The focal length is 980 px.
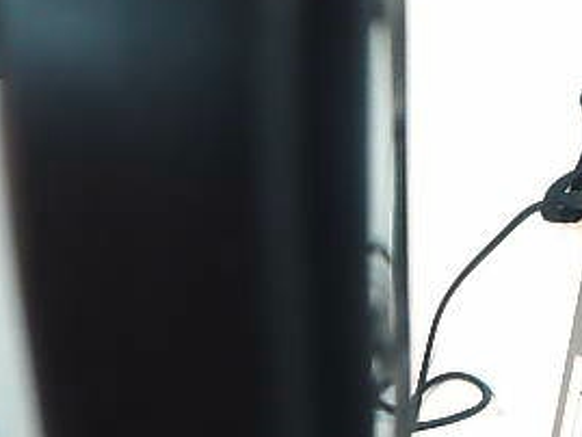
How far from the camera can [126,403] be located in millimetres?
52

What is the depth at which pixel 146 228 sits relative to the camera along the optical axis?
0.051m

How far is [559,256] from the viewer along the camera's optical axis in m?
0.340

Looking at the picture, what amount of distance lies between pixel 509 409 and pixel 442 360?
9.6cm

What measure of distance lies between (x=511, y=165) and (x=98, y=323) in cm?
37.2

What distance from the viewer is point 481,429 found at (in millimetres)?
383

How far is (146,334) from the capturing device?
5.2 centimetres

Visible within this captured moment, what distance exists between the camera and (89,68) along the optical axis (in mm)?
49

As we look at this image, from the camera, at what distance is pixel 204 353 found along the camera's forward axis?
0.052 meters

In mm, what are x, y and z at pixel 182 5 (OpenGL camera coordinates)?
(-5, 10, -50)

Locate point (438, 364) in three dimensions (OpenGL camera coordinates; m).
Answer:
(0.069, -0.069, -0.459)

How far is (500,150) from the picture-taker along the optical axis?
1.404 feet

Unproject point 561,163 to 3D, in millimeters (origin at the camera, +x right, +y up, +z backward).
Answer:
(99, 21, -355)

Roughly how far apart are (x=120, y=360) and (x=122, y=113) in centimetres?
1.2

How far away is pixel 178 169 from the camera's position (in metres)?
0.050
